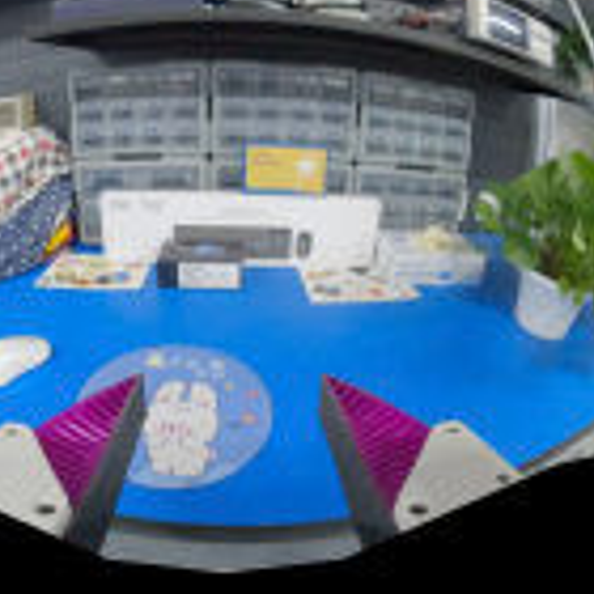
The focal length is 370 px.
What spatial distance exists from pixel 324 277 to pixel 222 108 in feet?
1.22

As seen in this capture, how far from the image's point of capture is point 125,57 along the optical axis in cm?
65.2

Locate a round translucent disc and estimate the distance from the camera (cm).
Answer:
[201, 405], 38.8 cm

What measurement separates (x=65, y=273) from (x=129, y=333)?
240 mm

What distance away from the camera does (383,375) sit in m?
0.47

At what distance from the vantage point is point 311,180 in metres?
0.64

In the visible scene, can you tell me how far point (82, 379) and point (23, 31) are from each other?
0.88 metres

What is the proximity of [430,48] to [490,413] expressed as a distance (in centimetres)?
58.0

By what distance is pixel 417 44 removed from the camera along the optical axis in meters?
0.49

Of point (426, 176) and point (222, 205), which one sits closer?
point (222, 205)

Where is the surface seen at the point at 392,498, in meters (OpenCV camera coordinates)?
(0.026, 0.051, 0.080)

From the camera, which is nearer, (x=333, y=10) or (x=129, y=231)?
(x=333, y=10)

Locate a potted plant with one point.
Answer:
(591,222)

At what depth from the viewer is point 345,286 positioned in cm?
67.4

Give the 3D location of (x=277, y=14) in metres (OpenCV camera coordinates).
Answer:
(-0.009, -0.406, 0.428)

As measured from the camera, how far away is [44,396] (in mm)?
347

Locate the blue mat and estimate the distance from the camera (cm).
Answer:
[388, 341], 53.5 cm

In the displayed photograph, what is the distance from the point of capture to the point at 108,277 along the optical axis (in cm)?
60.5

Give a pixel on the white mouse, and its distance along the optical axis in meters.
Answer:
(14,358), 0.349 meters

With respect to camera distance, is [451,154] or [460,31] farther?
[451,154]

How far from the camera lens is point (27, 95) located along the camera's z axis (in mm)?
603
